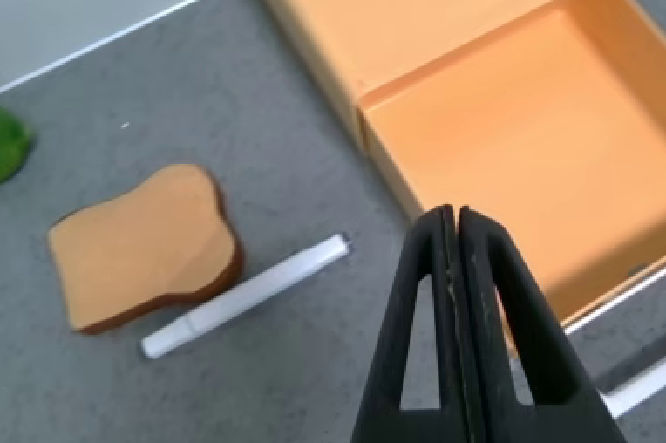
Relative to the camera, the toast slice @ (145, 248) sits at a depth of thirty-six centimetres.
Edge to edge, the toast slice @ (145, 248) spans eleven centimetres.
